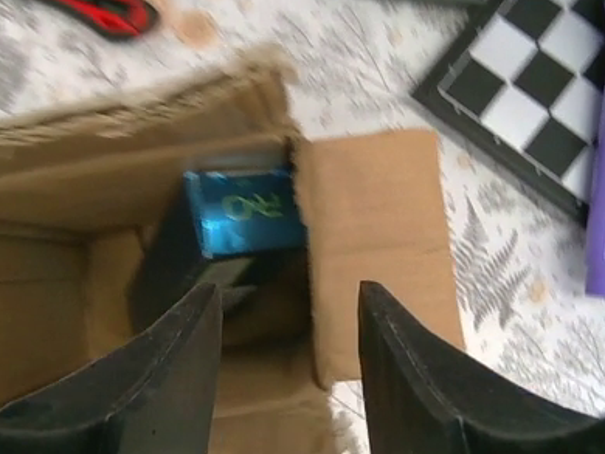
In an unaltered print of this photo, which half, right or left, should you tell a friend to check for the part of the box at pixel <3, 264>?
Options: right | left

left

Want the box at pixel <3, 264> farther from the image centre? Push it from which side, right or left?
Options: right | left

right

